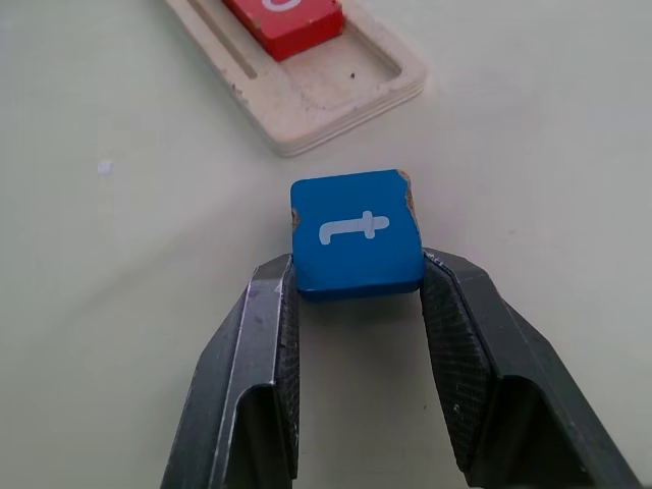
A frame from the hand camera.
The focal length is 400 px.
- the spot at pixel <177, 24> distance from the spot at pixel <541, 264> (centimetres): 16.3
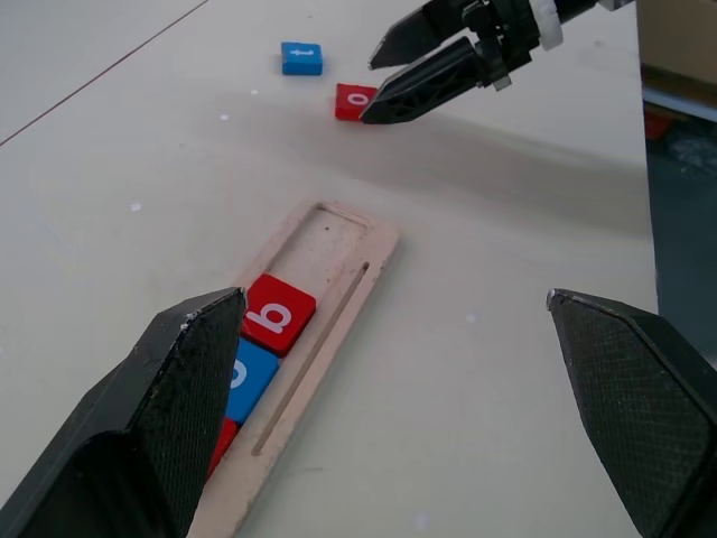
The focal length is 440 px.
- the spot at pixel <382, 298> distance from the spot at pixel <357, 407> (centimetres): 5.7
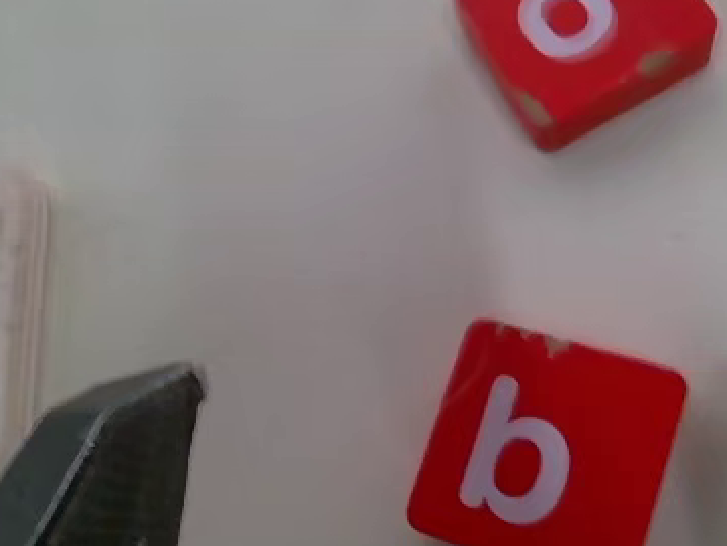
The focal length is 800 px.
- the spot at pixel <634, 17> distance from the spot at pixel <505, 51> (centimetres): 2.0
